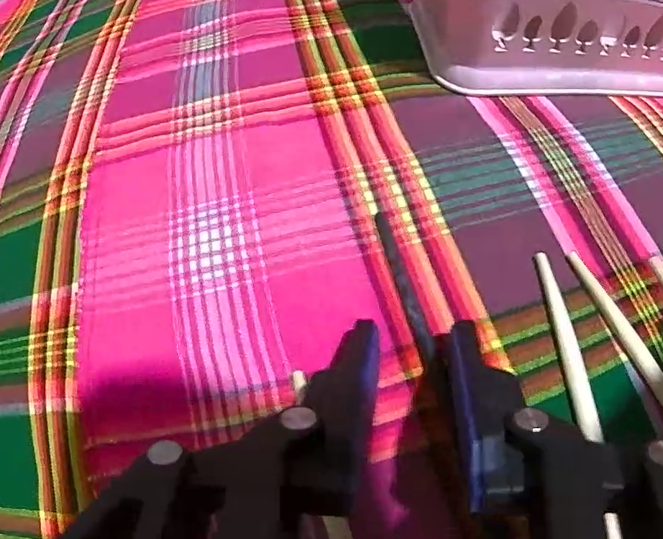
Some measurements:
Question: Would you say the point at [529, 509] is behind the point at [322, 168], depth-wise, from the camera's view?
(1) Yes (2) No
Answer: (2)

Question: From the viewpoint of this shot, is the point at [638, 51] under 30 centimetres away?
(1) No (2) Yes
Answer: (2)

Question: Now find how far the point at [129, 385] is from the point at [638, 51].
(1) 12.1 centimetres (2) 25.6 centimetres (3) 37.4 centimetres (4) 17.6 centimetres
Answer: (2)

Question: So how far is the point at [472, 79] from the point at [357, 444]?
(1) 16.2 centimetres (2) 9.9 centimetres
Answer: (1)

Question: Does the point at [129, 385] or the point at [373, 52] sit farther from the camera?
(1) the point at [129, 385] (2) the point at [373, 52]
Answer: (2)

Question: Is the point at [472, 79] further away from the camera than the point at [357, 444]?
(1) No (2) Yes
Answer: (2)

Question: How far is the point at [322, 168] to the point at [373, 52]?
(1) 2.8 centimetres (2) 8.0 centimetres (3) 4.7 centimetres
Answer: (2)

